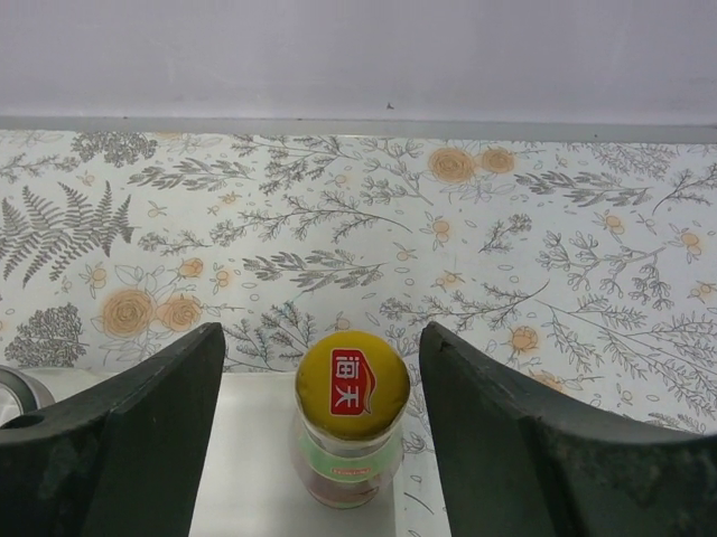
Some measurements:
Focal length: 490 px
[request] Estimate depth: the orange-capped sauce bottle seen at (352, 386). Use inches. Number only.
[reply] 5.3
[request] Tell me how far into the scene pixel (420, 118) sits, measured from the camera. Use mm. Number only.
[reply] 466
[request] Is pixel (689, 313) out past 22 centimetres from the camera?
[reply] yes
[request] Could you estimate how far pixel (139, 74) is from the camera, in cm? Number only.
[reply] 41.7
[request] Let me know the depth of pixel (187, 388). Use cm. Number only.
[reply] 11.1
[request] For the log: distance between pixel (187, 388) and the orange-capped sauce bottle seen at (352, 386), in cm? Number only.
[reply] 4.5
